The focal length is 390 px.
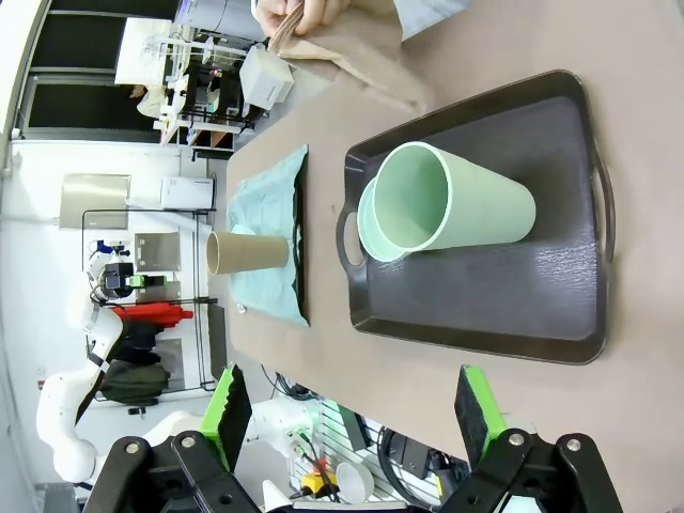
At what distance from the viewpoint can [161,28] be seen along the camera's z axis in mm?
2568

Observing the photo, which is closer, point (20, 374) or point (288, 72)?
point (288, 72)

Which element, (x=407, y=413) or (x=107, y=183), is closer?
(x=407, y=413)

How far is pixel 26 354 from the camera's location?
318.3 centimetres

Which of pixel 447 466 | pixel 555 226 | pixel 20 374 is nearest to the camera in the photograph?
pixel 555 226

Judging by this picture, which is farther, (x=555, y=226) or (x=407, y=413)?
(x=407, y=413)

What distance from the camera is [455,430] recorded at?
0.464 metres

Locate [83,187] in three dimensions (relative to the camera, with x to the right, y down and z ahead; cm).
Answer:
(-291.5, -86.8, 354.5)

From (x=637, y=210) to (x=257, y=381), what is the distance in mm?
3355

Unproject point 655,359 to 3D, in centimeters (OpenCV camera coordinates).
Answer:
(28.0, 8.5, 26.5)

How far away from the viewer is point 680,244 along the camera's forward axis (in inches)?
9.69

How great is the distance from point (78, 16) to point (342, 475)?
5292 millimetres

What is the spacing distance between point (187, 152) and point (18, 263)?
2393 millimetres

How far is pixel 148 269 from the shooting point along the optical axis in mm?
4006

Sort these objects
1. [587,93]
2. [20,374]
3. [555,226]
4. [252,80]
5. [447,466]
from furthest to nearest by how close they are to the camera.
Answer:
[20,374] → [252,80] → [447,466] → [555,226] → [587,93]

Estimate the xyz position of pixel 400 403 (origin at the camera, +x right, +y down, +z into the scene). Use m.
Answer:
(0.079, 0.205, 0.551)

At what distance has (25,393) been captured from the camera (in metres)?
3.142

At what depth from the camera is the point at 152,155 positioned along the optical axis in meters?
3.962

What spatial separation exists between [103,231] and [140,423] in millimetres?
2231

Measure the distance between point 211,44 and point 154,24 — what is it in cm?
55.6

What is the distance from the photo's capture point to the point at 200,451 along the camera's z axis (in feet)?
0.283

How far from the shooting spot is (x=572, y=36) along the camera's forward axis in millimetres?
306

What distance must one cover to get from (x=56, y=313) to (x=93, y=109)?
234.4cm
